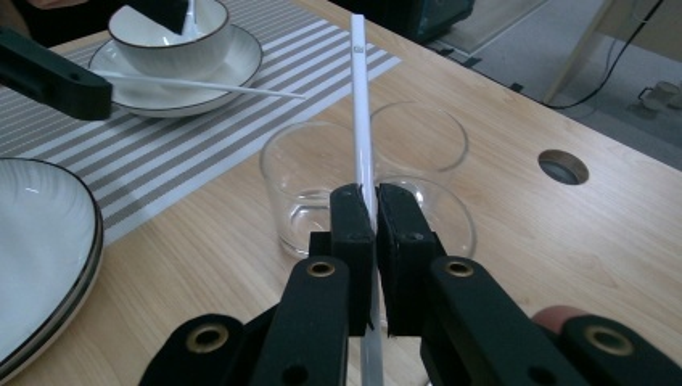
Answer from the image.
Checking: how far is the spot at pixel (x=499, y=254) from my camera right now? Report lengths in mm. The depth is 286 mm.
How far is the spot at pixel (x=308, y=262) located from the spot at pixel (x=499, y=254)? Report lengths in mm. Close to 258 mm.
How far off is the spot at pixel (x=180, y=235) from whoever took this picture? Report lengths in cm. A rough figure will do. Depth: 28 cm.
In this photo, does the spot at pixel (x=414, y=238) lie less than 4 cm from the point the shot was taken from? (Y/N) N
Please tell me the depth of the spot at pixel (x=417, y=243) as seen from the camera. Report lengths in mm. It's about 73 mm away.
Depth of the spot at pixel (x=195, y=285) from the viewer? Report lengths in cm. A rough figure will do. Depth: 26 cm.
